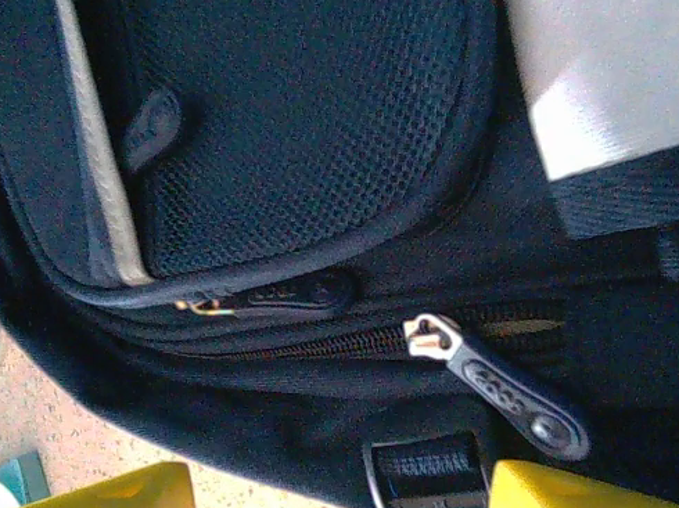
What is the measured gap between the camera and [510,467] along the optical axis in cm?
8.3

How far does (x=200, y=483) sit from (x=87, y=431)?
0.276 ft

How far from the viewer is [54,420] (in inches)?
11.19

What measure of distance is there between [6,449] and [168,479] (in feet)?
1.014

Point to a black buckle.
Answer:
(435, 489)

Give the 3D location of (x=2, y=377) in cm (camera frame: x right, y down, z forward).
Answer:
(-20.4, 7.4, 31.8)

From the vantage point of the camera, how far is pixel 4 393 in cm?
31.8

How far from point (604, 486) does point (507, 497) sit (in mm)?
14

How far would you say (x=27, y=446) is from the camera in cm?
30.3

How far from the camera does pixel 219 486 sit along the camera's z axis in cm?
21.1

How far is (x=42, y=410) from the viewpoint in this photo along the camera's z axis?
29.2 centimetres

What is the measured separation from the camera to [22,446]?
30.6cm

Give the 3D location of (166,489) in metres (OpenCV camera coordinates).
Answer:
(-0.026, 0.035, 0.078)

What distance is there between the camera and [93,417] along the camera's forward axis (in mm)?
263
